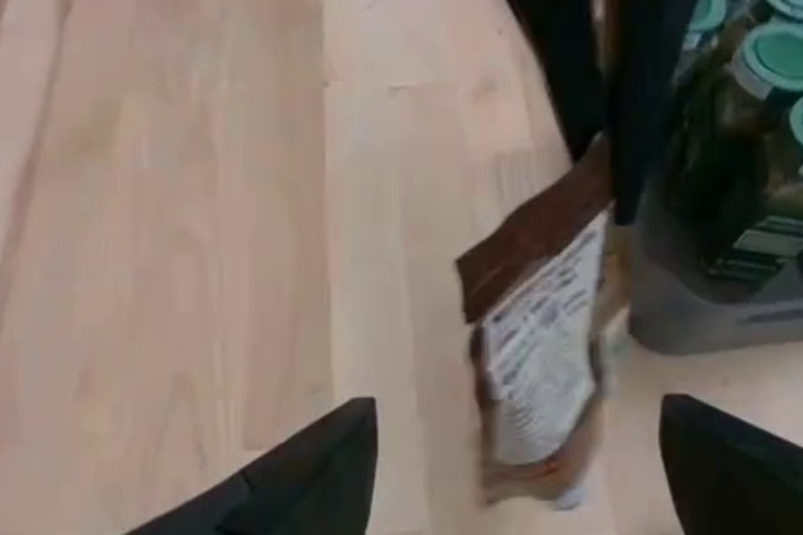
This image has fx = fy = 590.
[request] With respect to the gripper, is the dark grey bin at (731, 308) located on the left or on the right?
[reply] right
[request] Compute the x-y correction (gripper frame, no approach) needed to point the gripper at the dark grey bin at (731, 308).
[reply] 0.113 metres right, 0.031 metres down.
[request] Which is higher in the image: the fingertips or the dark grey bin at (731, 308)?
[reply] The dark grey bin at (731, 308).
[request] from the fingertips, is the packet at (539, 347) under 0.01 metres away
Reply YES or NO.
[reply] NO.
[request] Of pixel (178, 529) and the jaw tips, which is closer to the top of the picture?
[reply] The jaw tips.
